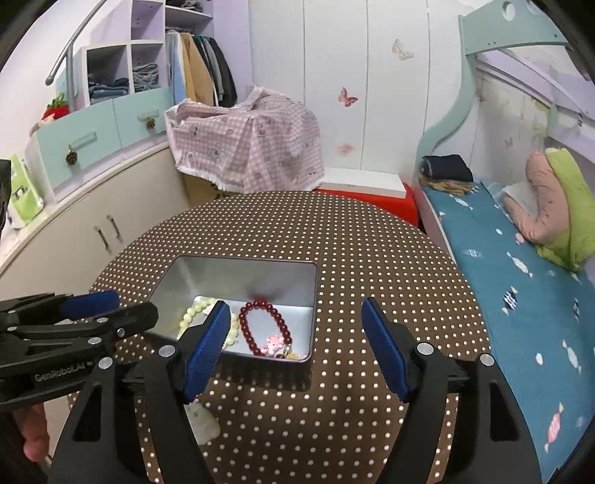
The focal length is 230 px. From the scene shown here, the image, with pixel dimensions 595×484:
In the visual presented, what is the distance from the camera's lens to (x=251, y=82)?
1.225m

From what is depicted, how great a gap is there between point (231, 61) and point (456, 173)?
159.0cm

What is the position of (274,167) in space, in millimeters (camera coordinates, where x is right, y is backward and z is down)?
(-81, -929, -338)

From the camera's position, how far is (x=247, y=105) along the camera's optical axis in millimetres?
1221

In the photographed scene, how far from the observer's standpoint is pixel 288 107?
3.508 ft

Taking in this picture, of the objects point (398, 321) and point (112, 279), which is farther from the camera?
point (112, 279)

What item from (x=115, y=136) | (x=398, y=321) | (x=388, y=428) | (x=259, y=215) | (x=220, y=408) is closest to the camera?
(x=388, y=428)

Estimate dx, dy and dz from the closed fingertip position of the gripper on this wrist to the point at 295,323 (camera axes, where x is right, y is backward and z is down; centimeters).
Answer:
(0.1, -9.5, 4.0)

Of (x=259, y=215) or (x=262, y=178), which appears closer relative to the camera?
(x=259, y=215)

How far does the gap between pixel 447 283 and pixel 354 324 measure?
0.148m

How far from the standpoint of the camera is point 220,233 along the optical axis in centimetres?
36.7

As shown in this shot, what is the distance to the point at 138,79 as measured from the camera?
67.7cm

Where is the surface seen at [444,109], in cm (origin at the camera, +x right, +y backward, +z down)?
(98.3, -104.6, -89.3)

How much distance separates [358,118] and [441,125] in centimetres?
56.8

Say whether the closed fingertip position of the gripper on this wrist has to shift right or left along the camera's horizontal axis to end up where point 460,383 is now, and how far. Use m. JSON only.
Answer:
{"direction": "right", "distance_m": 0.057}

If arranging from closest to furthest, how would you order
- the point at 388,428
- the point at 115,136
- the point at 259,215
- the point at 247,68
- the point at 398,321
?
the point at 388,428
the point at 398,321
the point at 259,215
the point at 115,136
the point at 247,68

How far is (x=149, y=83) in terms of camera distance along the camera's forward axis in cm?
76.1

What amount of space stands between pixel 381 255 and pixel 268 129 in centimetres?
76.6

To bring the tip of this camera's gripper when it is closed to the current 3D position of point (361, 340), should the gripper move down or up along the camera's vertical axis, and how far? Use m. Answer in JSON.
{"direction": "down", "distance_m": 0.055}

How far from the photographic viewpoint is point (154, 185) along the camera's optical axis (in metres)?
0.858

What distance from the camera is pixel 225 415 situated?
0.151 m

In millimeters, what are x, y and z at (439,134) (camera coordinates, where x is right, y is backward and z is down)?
(958, -1146, -741)

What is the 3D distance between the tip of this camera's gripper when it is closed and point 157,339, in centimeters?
11.4

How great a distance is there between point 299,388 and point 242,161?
2.725 feet

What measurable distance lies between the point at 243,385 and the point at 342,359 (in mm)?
94

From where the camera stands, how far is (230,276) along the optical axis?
0.727 ft

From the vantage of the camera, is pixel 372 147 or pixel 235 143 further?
pixel 372 147
